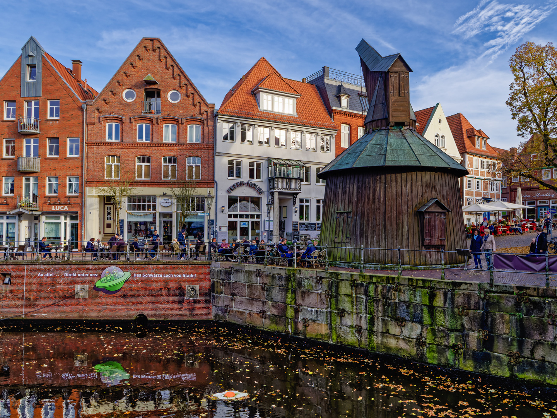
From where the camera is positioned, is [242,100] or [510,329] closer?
[510,329]

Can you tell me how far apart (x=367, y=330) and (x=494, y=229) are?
2215cm

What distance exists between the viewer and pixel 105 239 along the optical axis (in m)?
28.0

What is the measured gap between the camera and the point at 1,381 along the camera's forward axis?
11128mm

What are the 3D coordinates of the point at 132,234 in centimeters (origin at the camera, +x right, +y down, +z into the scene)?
(-1010, 175, 2722)

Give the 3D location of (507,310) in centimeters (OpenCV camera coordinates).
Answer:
(605, 269, 1016)

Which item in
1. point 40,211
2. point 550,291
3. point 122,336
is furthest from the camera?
point 40,211

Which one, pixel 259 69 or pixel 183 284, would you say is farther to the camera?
pixel 259 69

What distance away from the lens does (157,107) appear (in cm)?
2777

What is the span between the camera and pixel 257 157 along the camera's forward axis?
96.3ft

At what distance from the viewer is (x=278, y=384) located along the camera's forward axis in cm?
1061

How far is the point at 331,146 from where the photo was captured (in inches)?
1300

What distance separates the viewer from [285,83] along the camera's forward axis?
104 ft

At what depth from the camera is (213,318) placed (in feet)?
56.0

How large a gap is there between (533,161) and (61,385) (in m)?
22.8

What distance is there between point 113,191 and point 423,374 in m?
21.7

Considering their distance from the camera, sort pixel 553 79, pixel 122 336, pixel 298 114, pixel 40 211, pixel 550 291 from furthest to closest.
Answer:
pixel 298 114 > pixel 40 211 > pixel 553 79 > pixel 122 336 > pixel 550 291

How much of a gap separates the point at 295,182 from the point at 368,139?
1248cm

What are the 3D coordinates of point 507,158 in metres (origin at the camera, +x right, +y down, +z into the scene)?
(12.77, -2.81, 21.42)

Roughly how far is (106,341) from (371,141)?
13342mm

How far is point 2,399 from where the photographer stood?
395 inches

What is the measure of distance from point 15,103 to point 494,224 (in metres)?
38.2

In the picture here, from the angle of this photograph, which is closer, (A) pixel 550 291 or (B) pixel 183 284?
(A) pixel 550 291
